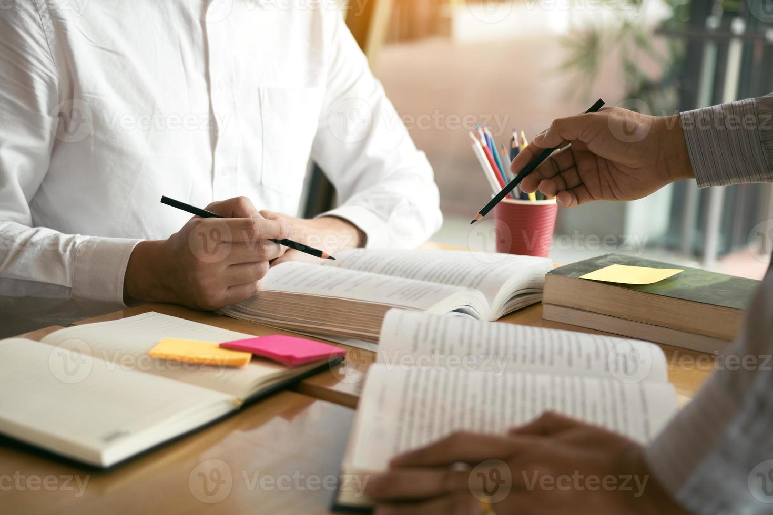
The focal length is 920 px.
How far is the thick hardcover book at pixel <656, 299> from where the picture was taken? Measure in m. 0.926
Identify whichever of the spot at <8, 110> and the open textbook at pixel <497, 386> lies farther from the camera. spot at <8, 110>
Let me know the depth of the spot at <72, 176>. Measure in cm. 118.2
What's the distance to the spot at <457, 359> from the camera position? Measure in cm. 79.9
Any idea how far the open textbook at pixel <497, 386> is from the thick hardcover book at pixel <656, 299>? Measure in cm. 27.5
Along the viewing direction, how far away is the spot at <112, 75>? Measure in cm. 120.4
